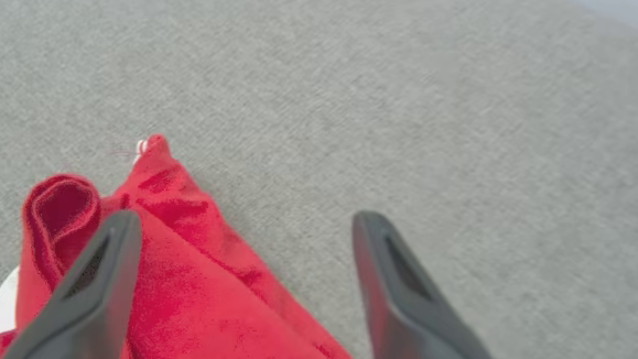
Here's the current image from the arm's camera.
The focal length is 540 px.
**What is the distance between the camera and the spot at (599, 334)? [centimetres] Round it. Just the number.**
20

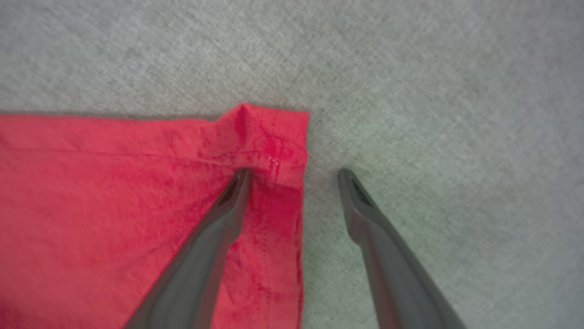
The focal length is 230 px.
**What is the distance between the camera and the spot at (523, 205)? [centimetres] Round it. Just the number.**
9

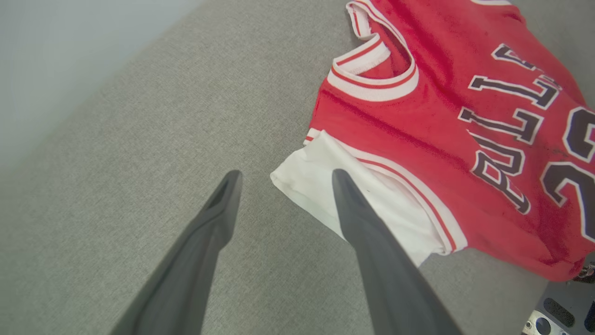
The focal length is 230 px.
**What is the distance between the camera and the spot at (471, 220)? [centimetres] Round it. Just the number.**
18

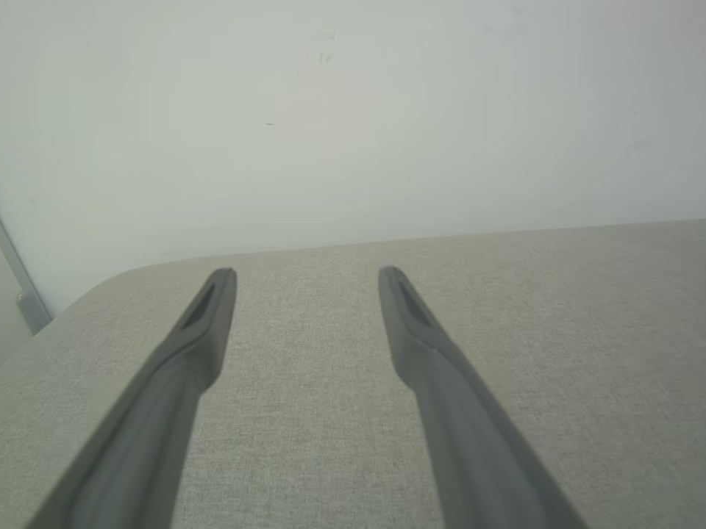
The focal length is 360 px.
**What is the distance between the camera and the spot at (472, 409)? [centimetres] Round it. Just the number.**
6

